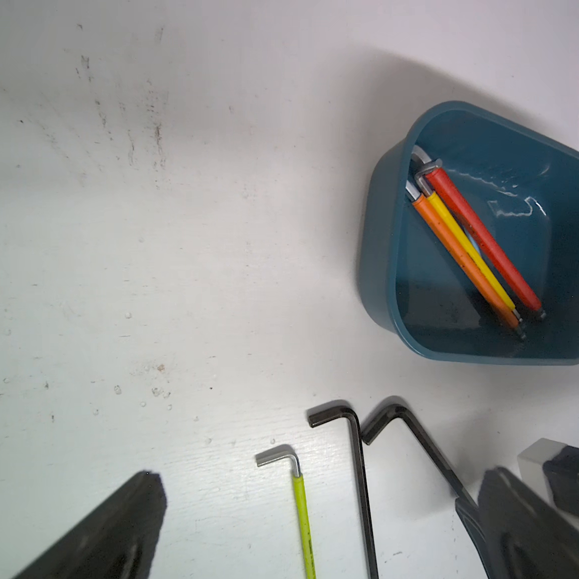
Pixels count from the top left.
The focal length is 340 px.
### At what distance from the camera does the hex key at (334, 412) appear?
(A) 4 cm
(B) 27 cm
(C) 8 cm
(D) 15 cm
B

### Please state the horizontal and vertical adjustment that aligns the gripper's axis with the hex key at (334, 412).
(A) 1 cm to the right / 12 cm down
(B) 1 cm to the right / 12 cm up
A

